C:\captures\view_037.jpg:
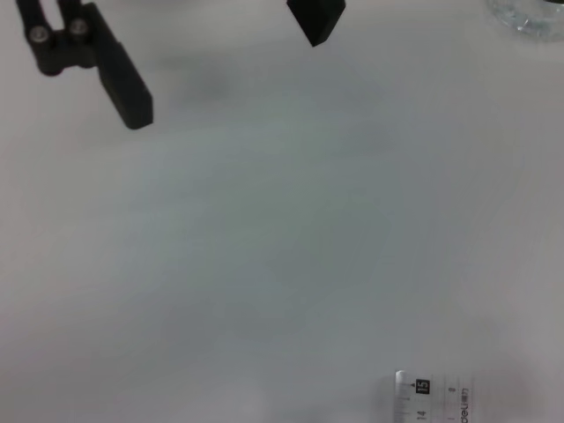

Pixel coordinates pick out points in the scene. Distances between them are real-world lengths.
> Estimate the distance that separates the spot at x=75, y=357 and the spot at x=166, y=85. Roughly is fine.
14 cm
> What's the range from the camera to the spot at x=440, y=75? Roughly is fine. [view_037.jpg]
28 cm
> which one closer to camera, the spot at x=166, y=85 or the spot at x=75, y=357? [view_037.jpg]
the spot at x=75, y=357
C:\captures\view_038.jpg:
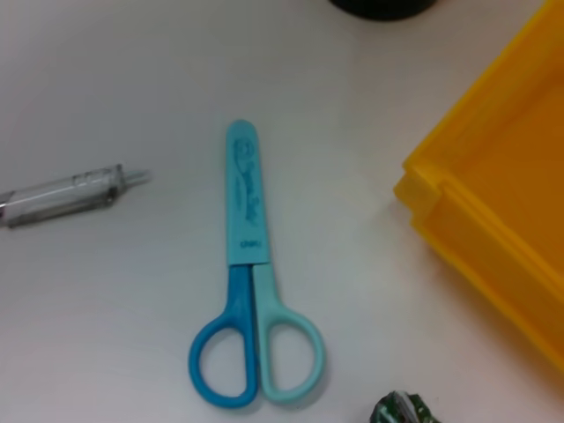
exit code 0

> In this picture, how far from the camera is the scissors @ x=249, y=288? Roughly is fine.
22 cm
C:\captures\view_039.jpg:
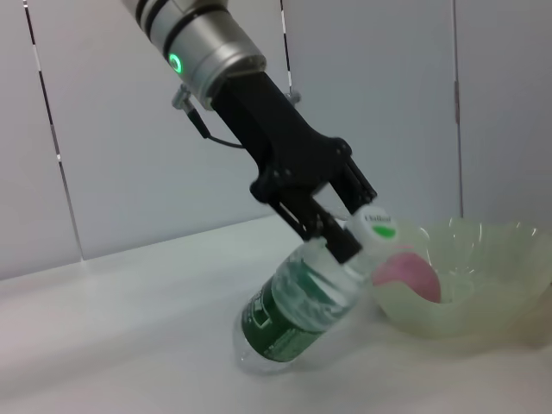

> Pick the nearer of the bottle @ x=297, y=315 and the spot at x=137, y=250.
the bottle @ x=297, y=315
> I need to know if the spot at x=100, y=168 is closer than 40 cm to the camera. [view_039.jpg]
no
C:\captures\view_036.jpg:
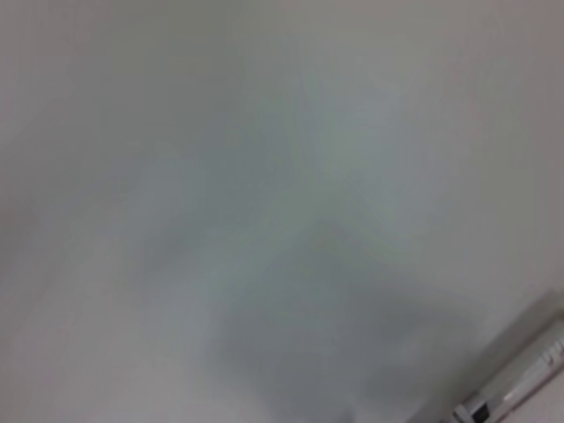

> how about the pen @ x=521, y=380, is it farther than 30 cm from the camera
no
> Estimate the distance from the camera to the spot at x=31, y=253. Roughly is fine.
21 cm
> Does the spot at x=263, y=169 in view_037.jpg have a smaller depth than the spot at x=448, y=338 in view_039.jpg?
yes
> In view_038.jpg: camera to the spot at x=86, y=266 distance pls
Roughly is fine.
22 cm
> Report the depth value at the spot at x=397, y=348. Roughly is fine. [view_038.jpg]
22 cm
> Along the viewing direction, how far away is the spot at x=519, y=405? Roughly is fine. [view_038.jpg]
22 cm
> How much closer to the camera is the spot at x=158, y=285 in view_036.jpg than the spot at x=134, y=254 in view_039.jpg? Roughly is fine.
63 cm
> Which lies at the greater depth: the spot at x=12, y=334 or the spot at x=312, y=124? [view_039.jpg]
the spot at x=312, y=124
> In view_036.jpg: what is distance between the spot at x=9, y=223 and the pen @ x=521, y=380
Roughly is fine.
20 cm
